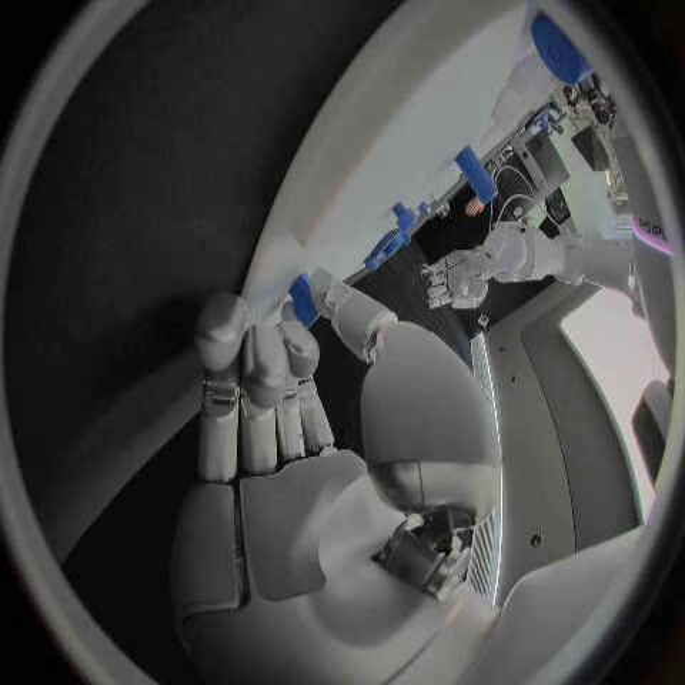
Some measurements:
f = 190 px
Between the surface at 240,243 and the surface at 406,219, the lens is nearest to the surface at 240,243.
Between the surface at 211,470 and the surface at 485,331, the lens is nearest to the surface at 211,470.
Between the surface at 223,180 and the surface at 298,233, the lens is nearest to the surface at 223,180.
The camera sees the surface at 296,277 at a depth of 5.0 in.
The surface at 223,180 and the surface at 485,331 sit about 137.8 in from each other.
